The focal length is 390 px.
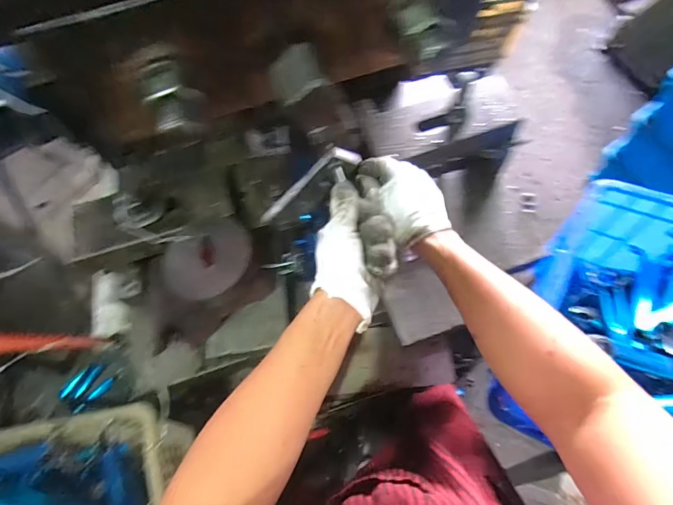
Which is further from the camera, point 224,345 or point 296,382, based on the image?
point 224,345

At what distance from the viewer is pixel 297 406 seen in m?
0.306

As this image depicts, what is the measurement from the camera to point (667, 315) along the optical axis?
0.499 metres

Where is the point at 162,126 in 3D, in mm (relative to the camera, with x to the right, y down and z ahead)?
(-93, -67, 208)

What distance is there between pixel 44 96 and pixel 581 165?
1.739 meters

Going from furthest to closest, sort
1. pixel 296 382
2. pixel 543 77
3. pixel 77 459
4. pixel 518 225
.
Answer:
pixel 543 77, pixel 518 225, pixel 77 459, pixel 296 382

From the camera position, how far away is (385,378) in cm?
59.0

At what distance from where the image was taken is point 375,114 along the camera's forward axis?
1.911 ft

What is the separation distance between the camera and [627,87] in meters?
1.787

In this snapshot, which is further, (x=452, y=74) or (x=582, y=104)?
(x=582, y=104)

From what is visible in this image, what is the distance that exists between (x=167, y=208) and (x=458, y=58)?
1.166 meters

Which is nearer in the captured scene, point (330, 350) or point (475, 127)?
point (330, 350)

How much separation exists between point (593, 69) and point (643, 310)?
6.076 ft

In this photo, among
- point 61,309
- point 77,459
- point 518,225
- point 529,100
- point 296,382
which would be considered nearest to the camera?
point 296,382

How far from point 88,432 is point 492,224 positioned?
614mm

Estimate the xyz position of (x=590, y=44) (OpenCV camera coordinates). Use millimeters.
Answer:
(1251, -1024, 1905)

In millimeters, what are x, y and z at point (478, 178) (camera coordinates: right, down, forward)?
(218, -114, 595)

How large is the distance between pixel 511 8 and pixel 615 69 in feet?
3.399

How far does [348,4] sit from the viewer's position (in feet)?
0.756

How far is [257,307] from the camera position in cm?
49.9

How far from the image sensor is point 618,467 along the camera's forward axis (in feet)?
0.832

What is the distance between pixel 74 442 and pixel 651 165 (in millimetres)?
1646

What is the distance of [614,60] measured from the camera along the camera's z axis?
180.4cm
